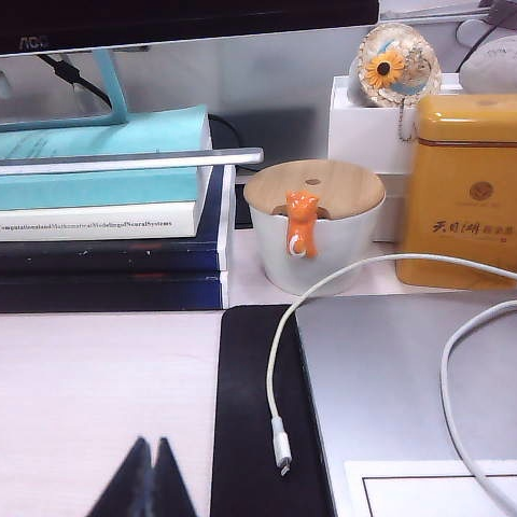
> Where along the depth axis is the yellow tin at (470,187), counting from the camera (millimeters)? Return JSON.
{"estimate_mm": 337}
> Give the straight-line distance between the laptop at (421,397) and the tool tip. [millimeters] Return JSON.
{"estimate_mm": 209}
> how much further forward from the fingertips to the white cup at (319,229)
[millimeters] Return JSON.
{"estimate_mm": 237}
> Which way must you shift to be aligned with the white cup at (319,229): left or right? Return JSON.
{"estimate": "right"}
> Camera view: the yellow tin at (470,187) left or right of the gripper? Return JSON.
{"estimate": "right"}
